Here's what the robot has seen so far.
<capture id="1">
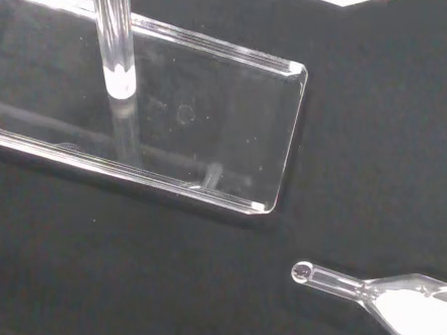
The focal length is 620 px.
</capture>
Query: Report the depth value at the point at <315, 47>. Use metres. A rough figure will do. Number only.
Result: 0.38
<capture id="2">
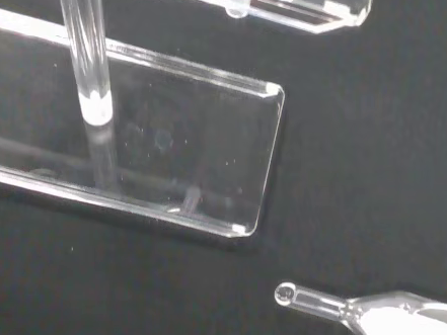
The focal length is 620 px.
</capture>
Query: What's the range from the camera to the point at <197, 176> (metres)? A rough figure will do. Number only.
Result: 0.34
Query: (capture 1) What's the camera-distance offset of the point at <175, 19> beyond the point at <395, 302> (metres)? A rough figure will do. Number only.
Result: 0.05
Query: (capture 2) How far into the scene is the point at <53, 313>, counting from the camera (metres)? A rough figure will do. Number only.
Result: 0.31
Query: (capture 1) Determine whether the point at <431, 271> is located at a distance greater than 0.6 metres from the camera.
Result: no
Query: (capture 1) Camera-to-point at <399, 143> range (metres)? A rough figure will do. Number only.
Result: 0.36
